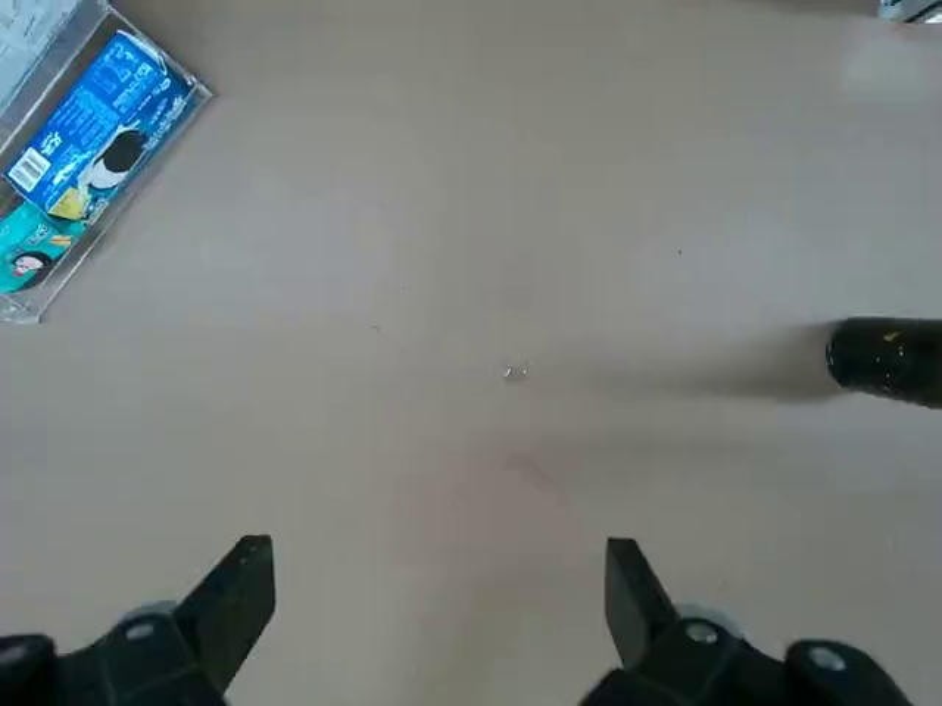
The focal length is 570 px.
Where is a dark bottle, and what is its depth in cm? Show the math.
Position in the image: (877, 356)
Endpoints: (884, 318), (884, 396)
Span in the image = 396 − 318 = 78 px
Actual span ≈ 8.2 cm
Depth = focal length × actual span ÷ span in the image = 570 × 8.2 ÷ 78 = 59.9 cm
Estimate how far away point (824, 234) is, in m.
0.637
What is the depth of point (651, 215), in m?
0.626
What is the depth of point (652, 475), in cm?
65.3
